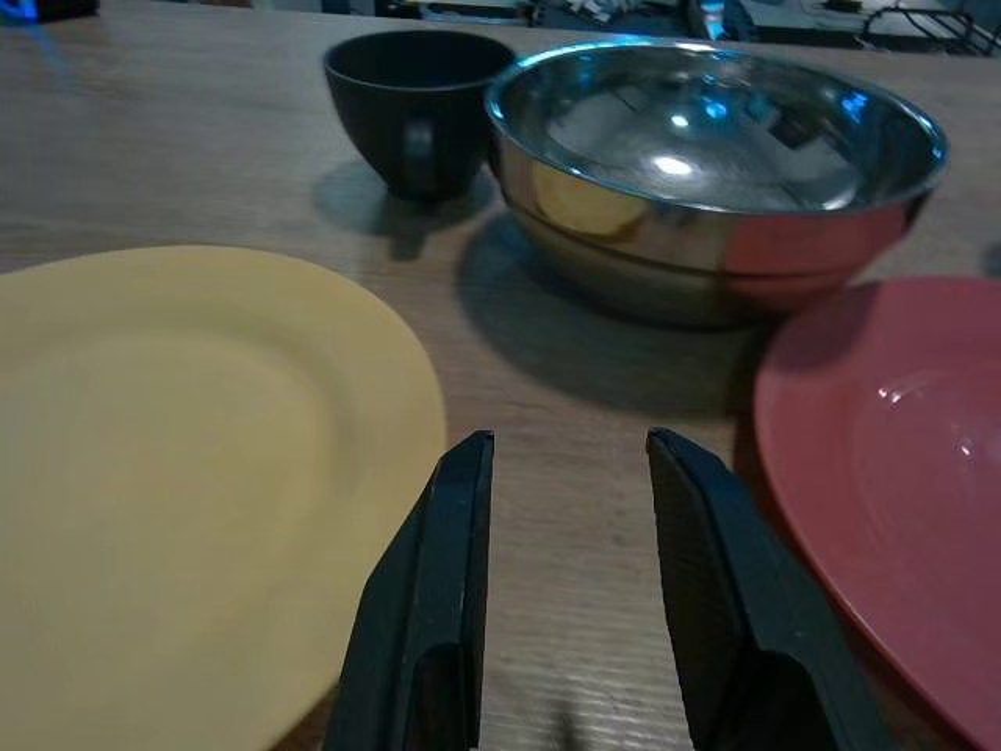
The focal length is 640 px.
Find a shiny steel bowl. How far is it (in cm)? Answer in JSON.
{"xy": [707, 186], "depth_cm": 29.2}
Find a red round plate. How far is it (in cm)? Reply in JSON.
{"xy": [878, 395], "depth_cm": 21.2}
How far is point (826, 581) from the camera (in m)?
0.154
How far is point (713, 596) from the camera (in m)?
0.074
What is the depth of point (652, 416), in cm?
20.6
